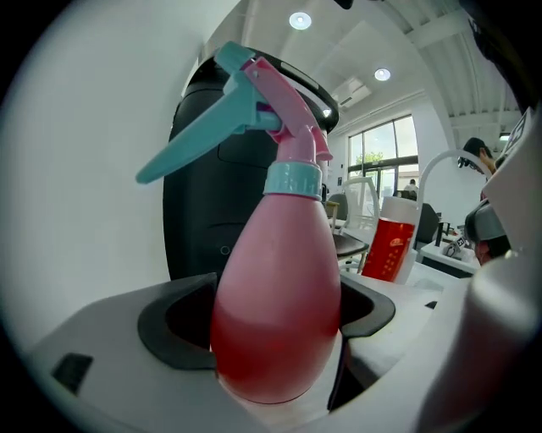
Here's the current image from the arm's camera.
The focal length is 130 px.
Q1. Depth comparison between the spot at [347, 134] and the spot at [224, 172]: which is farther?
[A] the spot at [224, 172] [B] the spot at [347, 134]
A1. B

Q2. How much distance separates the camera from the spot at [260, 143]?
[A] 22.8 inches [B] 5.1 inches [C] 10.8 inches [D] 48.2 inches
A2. C

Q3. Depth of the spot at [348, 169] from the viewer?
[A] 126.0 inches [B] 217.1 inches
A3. B

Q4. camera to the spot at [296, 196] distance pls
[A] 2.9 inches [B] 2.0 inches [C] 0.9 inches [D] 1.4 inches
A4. A

